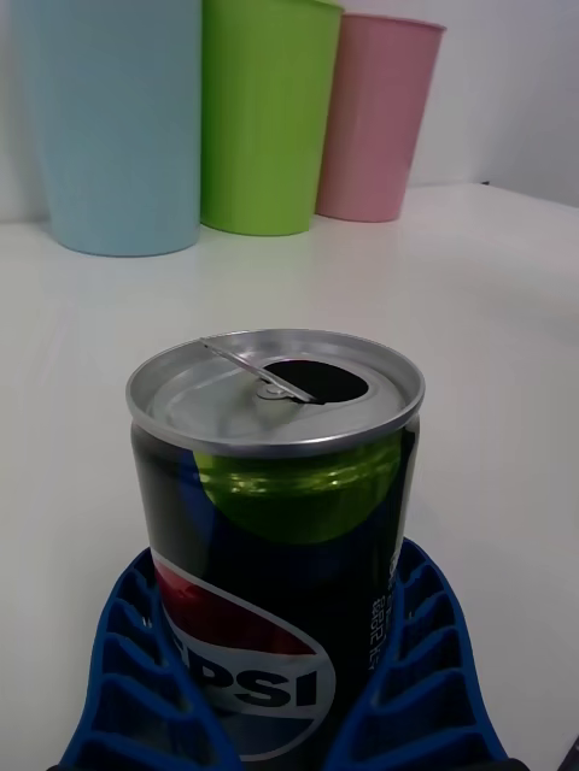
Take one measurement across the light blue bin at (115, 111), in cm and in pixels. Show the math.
Real size ≈ 14.4 cm
Edge pixels: (35, 128), (199, 128)
Size in pixels = 199 - 35 = 164 px
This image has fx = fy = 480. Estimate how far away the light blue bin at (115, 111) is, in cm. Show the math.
Depth = focal length · real size / size in pixels = 480 · 14.4 / 164 = 42.1 cm
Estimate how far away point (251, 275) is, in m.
0.453
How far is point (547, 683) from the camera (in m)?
0.163
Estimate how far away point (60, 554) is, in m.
0.188
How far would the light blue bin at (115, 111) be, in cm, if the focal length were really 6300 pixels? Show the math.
Depth = focal length · real size / size in pixels = 6300 · 14.4 / 164 = 553.2 cm
